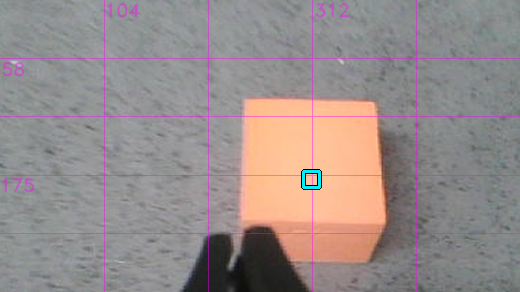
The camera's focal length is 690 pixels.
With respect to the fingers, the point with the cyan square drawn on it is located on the right.
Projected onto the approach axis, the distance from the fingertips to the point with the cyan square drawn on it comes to 171 millimeters.
